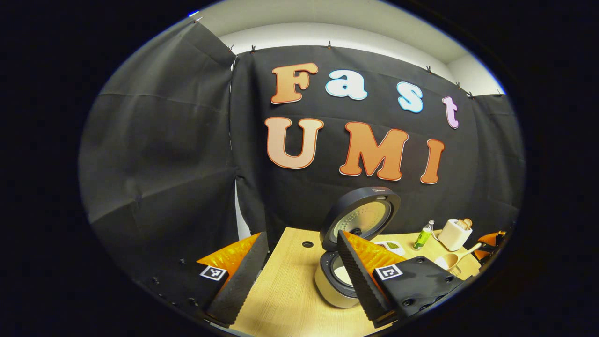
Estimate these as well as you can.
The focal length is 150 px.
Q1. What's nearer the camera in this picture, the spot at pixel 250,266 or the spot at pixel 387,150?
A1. The spot at pixel 250,266 is closer to the camera.

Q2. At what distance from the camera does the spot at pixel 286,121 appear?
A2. 79.6 cm from the camera.

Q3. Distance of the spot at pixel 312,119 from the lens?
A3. The depth is 76.0 cm.

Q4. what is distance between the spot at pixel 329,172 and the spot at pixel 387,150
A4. Roughly 35.6 cm in a straight line.

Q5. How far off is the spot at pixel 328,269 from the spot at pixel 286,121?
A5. Roughly 79.9 cm in a straight line.

